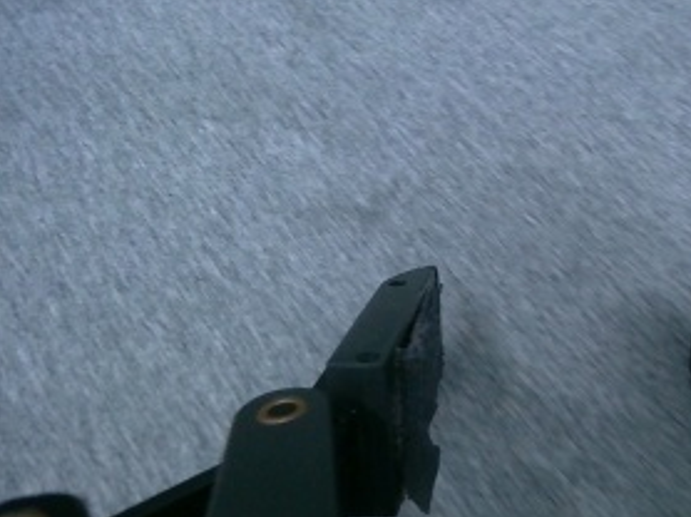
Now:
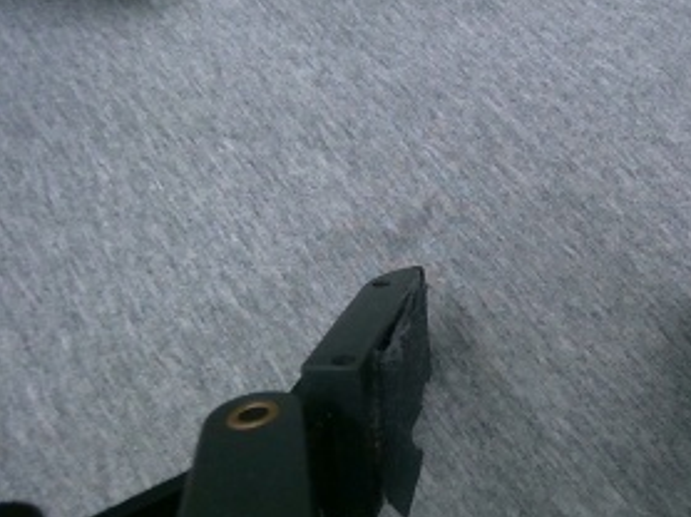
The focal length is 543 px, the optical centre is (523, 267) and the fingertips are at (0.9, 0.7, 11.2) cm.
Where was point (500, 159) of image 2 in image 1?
[465, 137]
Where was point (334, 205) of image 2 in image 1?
[309, 182]
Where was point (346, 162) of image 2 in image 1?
[320, 141]
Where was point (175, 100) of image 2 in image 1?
[155, 83]
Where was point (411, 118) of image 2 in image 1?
[381, 98]
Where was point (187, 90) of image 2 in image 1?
[166, 73]
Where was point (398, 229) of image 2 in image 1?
[369, 204]
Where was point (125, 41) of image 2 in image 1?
[99, 20]
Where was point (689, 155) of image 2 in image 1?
[644, 131]
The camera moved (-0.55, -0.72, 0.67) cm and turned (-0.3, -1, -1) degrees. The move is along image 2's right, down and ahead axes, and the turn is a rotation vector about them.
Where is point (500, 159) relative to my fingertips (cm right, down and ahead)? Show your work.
Same point in image 1: (465, 137)
Lens distortion: small
Corrected for the turn = (465, 137) rotated by (0.3, 1, 1) degrees = (477, 133)
Disparity in y = 133 - 159 = -26 px
Pixels from centre = 133 - 267 = -134 px
Depth = (focal length * move down - pixels from centre * move ahead) / disparity = (543 * (-0.72) - (-134) * 0.67) / (-26) = (-390.96 - (-89.78)) / (-26) = -301.18 / (-26) = 11.6 cm
Right of the camera = (x - centre x) * depth / focal length = (500 - 523) * 11.6 / 543 = -0.5 cm
Down from the camera = (y - centre y) * depth / focal length = (159 - 267) * 11.6 / 543 = -2.3 cm
Offset = (right, down, depth) - fingertips = (-0.5, -2.3, 11.6) - (0.9, 0.7, 11.2) = (-1.4, -3.0, 0.4) cm
Between the fingers? no
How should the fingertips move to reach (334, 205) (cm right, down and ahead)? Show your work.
Same point in image 1: (309, 182)
Lens distortion: small
Corrected for the turn = (309, 182) rotated by (0.3, 1, 1) degrees = (321, 176)
Disparity in y = 176 - 205 = -29 px
Pixels from centre = 176 - 267 = -91 px
Depth = (focal length * move down - pixels from centre * move ahead) / disparity = (543 * (-0.72) - (-91) * 0.67) / (-29) = (-390.96 - (-60.97)) / (-29) = -329.99 / (-29) = 11.4 cm
Right of the camera = (x - centre x) * depth / focal length = (334 - 523) * 11.4 / 543 = -4.0 cm
Down from the camera = (y - centre y) * depth / focal length = (205 - 267) * 11.4 / 543 = -1.3 cm
Offset = (right, down, depth) - fingertips = (-4.0, -1.3, 11.4) - (0.9, 0.7, 11.2) = (-4.9, -2.0, 0.2) cm
Between the fingers? no
